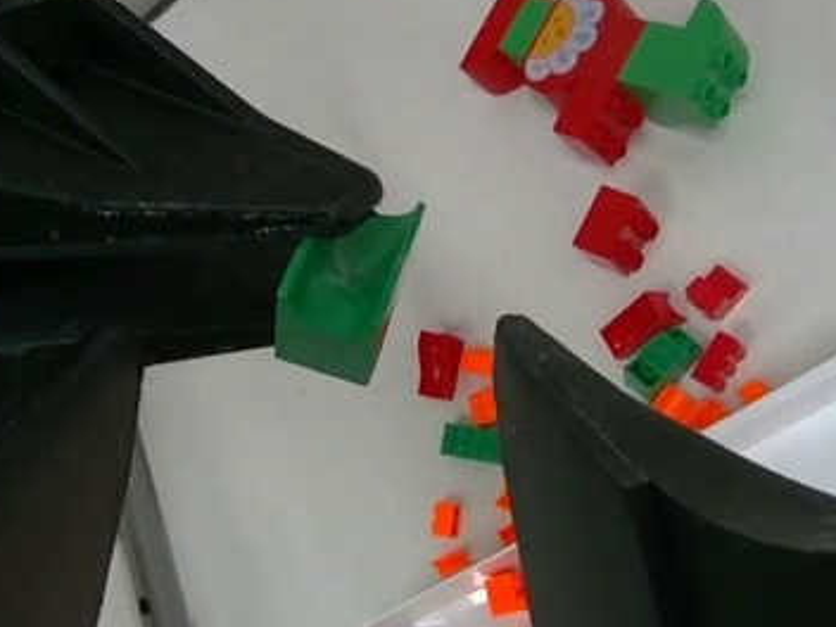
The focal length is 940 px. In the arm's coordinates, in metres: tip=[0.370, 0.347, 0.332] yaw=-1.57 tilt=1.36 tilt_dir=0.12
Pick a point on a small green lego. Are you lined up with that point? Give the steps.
Small green lego: at (668, 355)
Going straight down, the gripper lands at: (316, 339)
Error right in the image ≈ -0.003 m
Error up in the image ≈ 0.075 m
Image right, in the arm's axes = (cos(yaw), sin(yaw)) = (cos(-1.57), sin(-1.57)) = (0.001, -1.000)
Image up, in the arm's axes = (-sin(yaw), cos(yaw)) = (1.000, 0.001)
Move = error right × image right + error up × image up = -0.003 × (0.001, -1.000) + 0.075 × (1.000, 0.001) = (0.075, 0.003) m
New position = tip + move = (0.370, 0.347) + (0.075, 0.003) = (0.445, 0.350) m
Length of the move = √(0.075² + 0.003²) = 0.075 m
Lined up (within 0.02 m)? 0.075 ≥ 0.02, so no
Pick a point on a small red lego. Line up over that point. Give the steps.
Small red lego: at (616, 229)
Going straight down, the gripper lands at: (316, 339)
Error right in the image ≈ -0.014 m, ignoring height (the point only appears right of the landing spot because of the viewpoint)
Error up in the image ≈ 0.131 m
Image right, in the arm's axes = (cos(yaw), sin(yaw)) = (cos(-1.57), sin(-1.57)) = (0.001, -1.000)
Image up, in the arm's axes = (-sin(yaw), cos(yaw)) = (1.000, 0.001)
Move = error right × image right + error up × image up = -0.014 × (0.001, -1.000) + 0.131 × (1.000, 0.001) = (0.131, 0.014) m
New position = tip + move = (0.370, 0.347) + (0.131, 0.014) = (0.501, 0.361) m
Length of the move = √(0.131² + 0.014²) = 0.132 m
Lined up before the move (within 0.02 m)? 0.132 ≥ 0.02, so no
